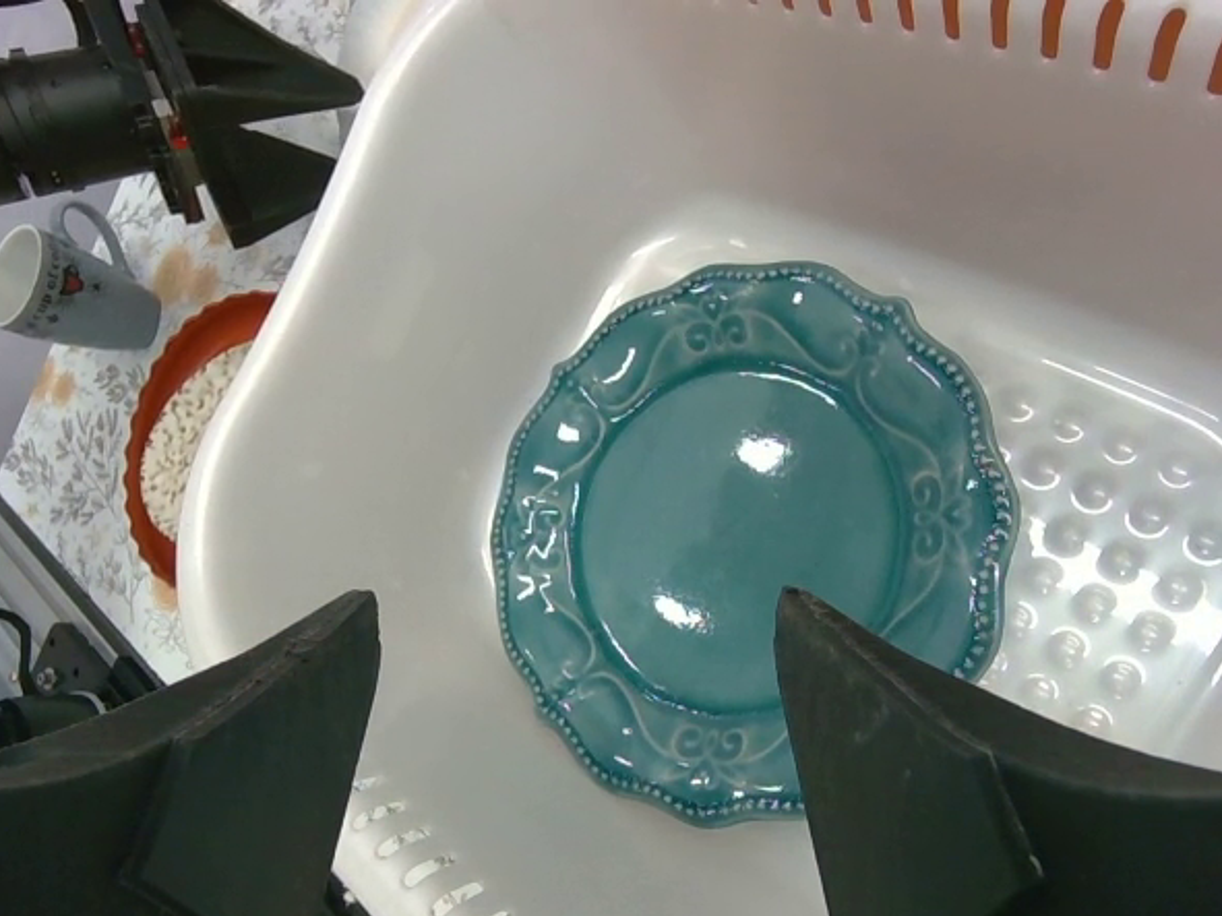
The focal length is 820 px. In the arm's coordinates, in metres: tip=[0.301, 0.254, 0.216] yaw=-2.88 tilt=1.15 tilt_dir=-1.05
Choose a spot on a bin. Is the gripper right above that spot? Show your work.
Bin: pixel (441, 187)
Going straight down, the gripper lands at: (829, 647)
Error right in the picture ≈ -0.105 m
Error up in the picture ≈ 0.167 m
Picture right, in the arm's axes = (cos(yaw), sin(yaw)) = (cos(-2.88), sin(-2.88)) = (-0.966, -0.259)
Picture up, in the arm's axes = (-sin(yaw), cos(yaw)) = (0.259, -0.966)
Move = error right × picture right + error up × picture up = -0.105 × (-0.966, -0.259) + 0.167 × (0.259, -0.966) = (0.145, -0.134) m
Goal = tip + move = (0.301, 0.254) + (0.145, -0.134) = (0.446, 0.120) m
Length of the move = √(0.145² + (-0.134)²) = 0.197 m
Lined up (within 0.02 m)? 0.197 ≥ 0.02, so no
